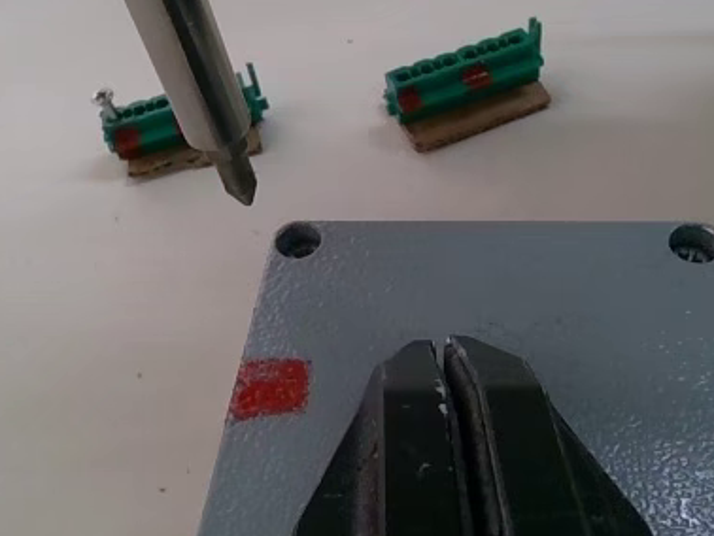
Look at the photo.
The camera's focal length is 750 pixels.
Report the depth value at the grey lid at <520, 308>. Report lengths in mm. 108 millimeters
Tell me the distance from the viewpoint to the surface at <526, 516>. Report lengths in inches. 2.5 inches
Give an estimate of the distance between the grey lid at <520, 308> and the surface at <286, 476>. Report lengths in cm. 4.1 centimeters
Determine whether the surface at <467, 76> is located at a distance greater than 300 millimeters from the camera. no
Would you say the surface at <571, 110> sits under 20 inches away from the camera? yes
